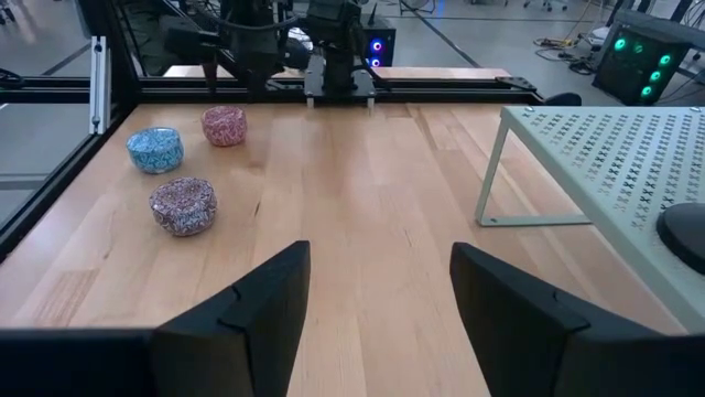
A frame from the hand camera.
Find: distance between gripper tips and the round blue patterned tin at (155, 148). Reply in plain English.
It measures 41.7 cm.
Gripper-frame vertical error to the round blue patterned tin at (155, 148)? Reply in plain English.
Shift 4.2 cm down.
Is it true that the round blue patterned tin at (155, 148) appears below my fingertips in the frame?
No.
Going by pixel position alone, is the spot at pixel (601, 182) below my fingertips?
No.
